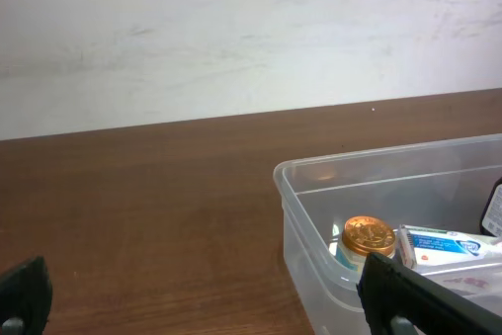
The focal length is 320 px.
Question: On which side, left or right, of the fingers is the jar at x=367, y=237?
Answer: Right.

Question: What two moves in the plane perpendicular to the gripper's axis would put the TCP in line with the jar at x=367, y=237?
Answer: Right 12.9 cm, then down 10.0 cm.

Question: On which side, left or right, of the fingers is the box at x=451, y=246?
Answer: Right.

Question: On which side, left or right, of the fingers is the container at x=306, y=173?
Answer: Right.

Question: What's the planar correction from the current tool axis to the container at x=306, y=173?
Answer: Right 8.8 cm, then down 6.6 cm.

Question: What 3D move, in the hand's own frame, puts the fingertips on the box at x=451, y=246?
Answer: Right 20.2 cm, then down 11.1 cm, then forward 13.5 cm.

